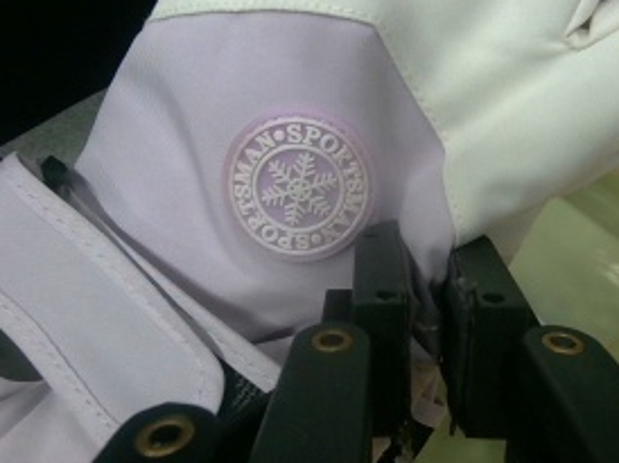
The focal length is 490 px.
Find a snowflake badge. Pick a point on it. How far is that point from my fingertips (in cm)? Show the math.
Where the fingertips would meet: at (408, 272), depth ≈ 11.2 cm
Snowflake badge: at (299, 186), depth ≈ 9.2 cm
Forward = object depth − fingertip depth = 9.2 − 11.2 = -2.0 cm
Right of the fingertips ≈ -2.2 cm
Down from the fingertips ≈ -1.7 cm
Total distance = √(forward² + right² + down²) = √((-2.0)² + (-2.2)² + (-1.7)²) = 3.4 cm
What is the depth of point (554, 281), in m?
0.256
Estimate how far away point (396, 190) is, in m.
0.096
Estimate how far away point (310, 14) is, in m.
0.084
